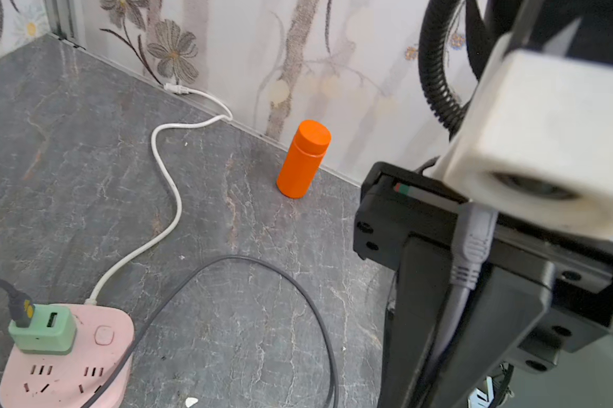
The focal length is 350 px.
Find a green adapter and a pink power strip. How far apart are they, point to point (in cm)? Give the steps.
Green adapter: pixel (46, 337), depth ≈ 29.3 cm
Pink power strip: pixel (49, 383), depth ≈ 30.8 cm
Difference across the image ≈ 4.2 cm
Depth difference = 30.8 − 29.3 = 1.5 cm
Straight-line distance = √(difference across the image² + depth difference²) = √(4.2² + 1.5²) = 4.5 cm
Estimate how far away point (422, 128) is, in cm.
63.7
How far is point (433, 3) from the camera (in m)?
0.117
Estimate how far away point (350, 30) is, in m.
0.560
